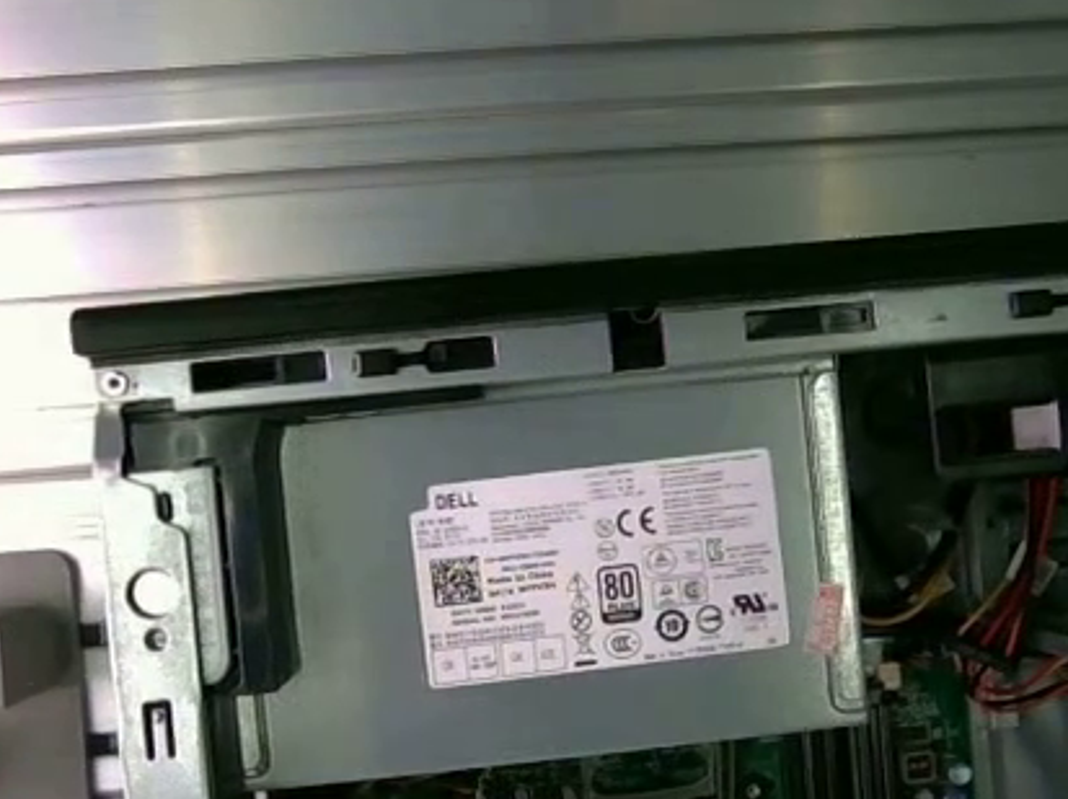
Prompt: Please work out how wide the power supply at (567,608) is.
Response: approx. 3.0 in

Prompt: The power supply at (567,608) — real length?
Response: approx. 4.5 in

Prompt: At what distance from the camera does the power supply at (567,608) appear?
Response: approx. 8.5 in

